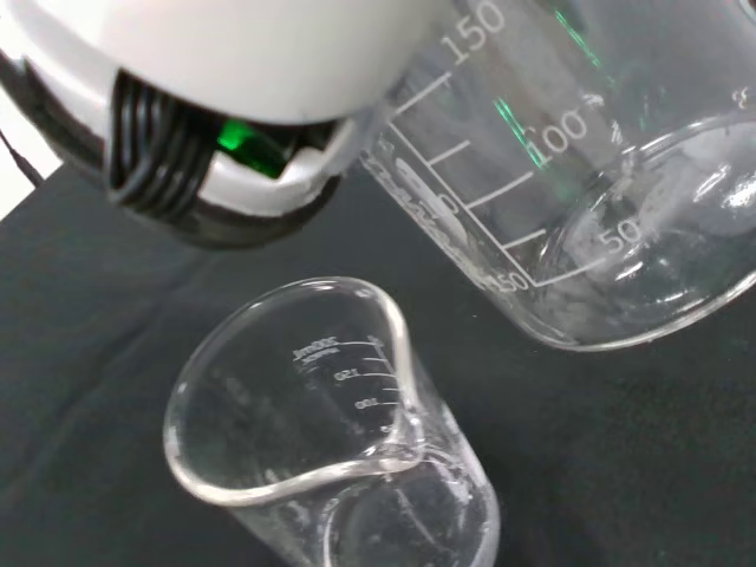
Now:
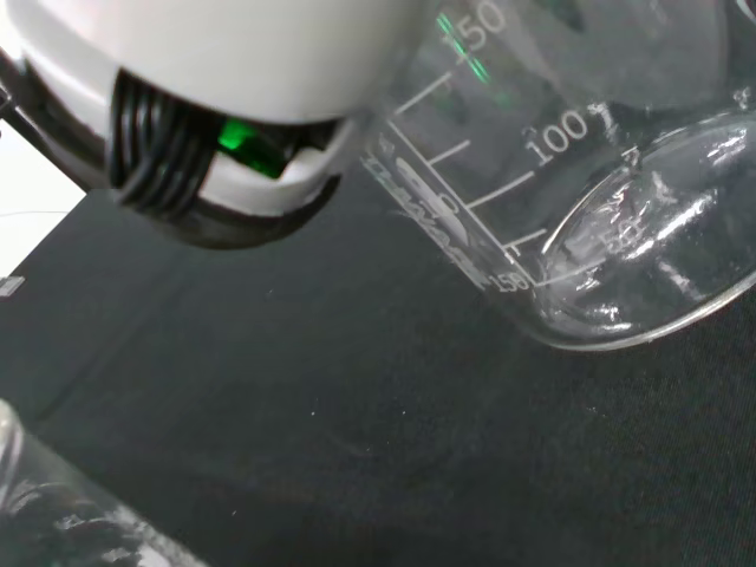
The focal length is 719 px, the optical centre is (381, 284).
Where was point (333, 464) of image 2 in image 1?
[503, 352]
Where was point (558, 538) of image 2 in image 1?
[724, 426]
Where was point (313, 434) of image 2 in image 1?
[477, 326]
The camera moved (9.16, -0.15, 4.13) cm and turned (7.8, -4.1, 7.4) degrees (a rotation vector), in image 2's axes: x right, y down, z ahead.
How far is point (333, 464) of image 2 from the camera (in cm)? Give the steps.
In image 1: (503, 352)
Lens distortion: small
Corrected for the turn = (503, 352) rotated by (-7.8, 4.1, -7.4) degrees = (574, 434)
Disparity in x = 574 - 333 = 241 px
Pixels from centre = 574 - 381 = 193 px
Depth = (focal length * move right - pixels from centre * move ahead) / disparity = (719 * 9.16 - 193 * 4.13) / 241 = (6586.04 - 797.09) / 241 = 5788.95 / 241 = 24.0 cm
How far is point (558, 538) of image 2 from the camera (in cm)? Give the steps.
In image 1: (724, 426)
Lens distortion: small
Corrected for the turn = (724, 426) rotated by (-7.8, 4.1, -7.4) degrees = (826, 486)
Disparity in x = 826 - 558 = 268 px
Pixels from centre = 826 - 381 = 445 px
Depth = (focal length * move right - pixels from centre * move ahead) / disparity = (719 * 9.16 - 445 * 4.13) / 268 = (6586.04 - 1837.85) / 268 = 4748.19 / 268 = 17.7 cm
